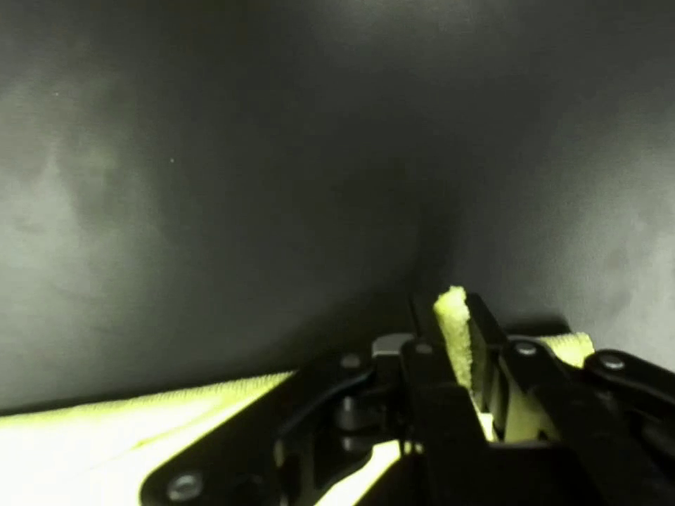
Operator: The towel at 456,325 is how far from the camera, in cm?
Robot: 15.9 centimetres.
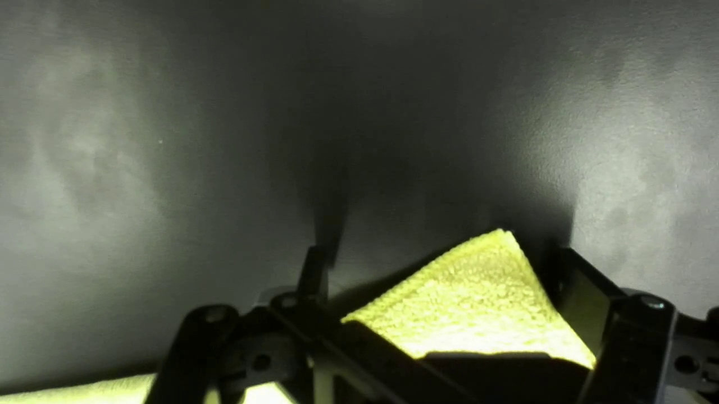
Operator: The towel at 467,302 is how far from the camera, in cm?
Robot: 16.3 centimetres.
